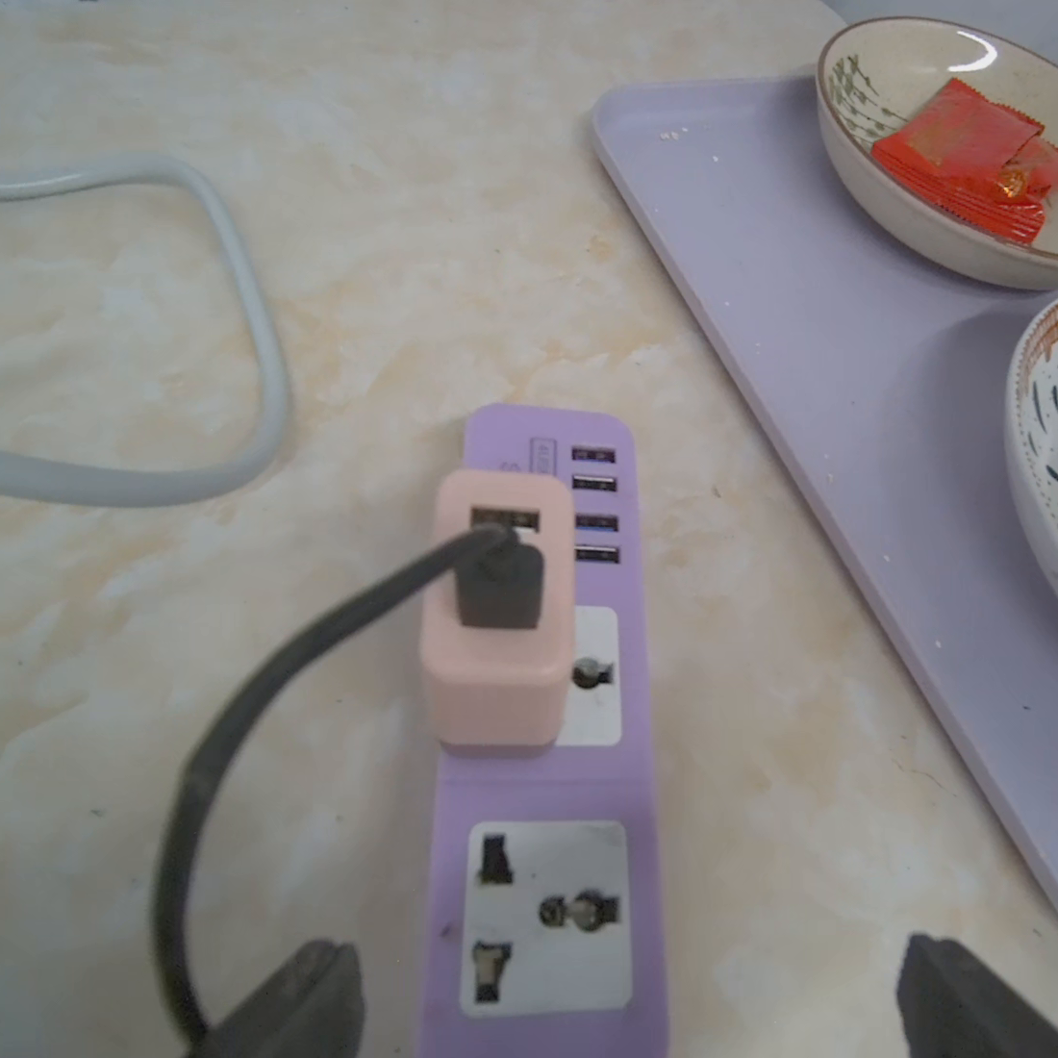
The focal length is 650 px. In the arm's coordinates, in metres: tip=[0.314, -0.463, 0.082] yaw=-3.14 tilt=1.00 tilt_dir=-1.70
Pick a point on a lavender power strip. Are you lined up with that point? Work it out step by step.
Lavender power strip: pixel (544, 881)
Spot straight below the gripper: (556, 946)
Gap right in the picture ≈ -0.003 m
Gap up in the picture ≈ 0.011 m
Picture right, in the arm's axes = (cos(yaw), sin(yaw)) = (cos(-3.14), sin(-3.14)) = (-1.000, -0.002)
Picture up, in the arm's axes = (-sin(yaw), cos(yaw)) = (0.002, -1.000)
Move = gap right · picture right + gap up · picture up = -0.003 · (-1.000, -0.002) + 0.011 · (0.002, -1.000) = (0.003, -0.011) m
Goal = tip + move = (0.314, -0.463) + (0.003, -0.011) = (0.317, -0.474) m
Distance to move = √(0.003² + (-0.011)²) = 0.011 m
Lined up (within 0.02 m)? 0.011 < 0.02, so yes
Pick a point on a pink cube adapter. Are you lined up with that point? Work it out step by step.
Pink cube adapter: pixel (498, 686)
Spot straight below the gripper: (556, 946)
Gap right in the picture ≈ -0.017 m
Gap up in the picture ≈ 0.039 m
Picture right, in the arm's axes = (cos(yaw), sin(yaw)) = (cos(-3.14), sin(-3.14)) = (-1.000, -0.002)
Picture up, in the arm's axes = (-sin(yaw), cos(yaw)) = (0.002, -1.000)
Move = gap right · picture right + gap up · picture up = -0.017 · (-1.000, -0.002) + 0.039 · (0.002, -1.000) = (0.017, -0.039) m
Goal = tip + move = (0.314, -0.463) + (0.017, -0.039) = (0.331, -0.502) m
Distance to move = √(0.017² + (-0.039)²) = 0.043 m
Lined up (within 0.02 m)? 0.043 ≥ 0.02, so no
